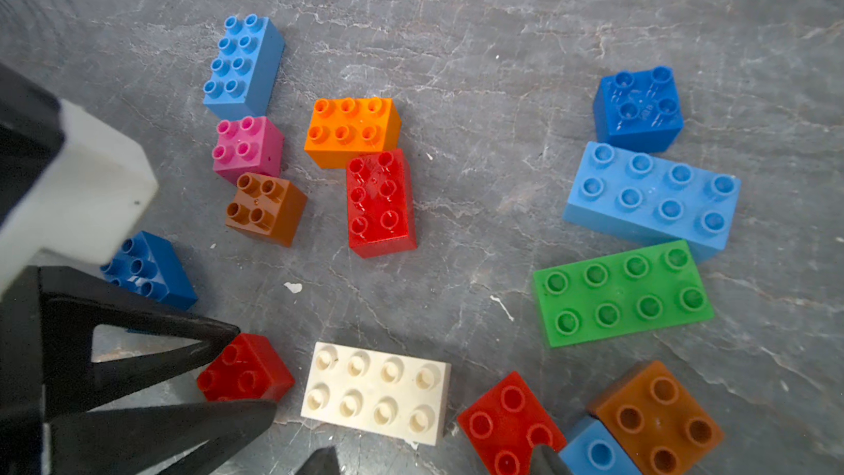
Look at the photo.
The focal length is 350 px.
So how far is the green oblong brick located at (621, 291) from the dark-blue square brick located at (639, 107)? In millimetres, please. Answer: 80 mm
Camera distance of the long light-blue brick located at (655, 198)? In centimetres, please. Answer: 15.1 cm
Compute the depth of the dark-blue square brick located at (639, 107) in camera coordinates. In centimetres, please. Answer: 15.9 cm
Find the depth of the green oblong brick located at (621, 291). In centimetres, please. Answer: 14.4 cm
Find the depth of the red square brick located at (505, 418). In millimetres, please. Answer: 142 mm
